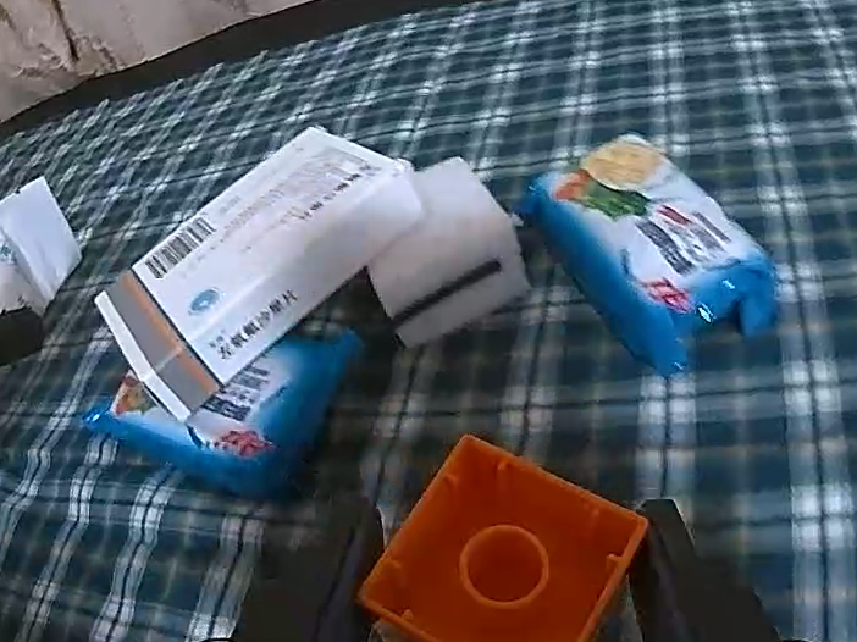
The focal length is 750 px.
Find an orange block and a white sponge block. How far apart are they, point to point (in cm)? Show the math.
Orange block: pixel (496, 587), depth ≈ 10.5 cm
White sponge block: pixel (454, 267), depth ≈ 22.5 cm
Offset across the image ≈ 5.6 cm
Depth offset = 22.5 - 10.5 = 12.0 cm
Total distance = sqrt(offset across the image^2 + depth offset^2) = sqrt(5.6^2 + 12.0^2) = 13.2 cm
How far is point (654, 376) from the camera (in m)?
0.202
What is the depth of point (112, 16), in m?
0.514
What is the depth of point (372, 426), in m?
0.217
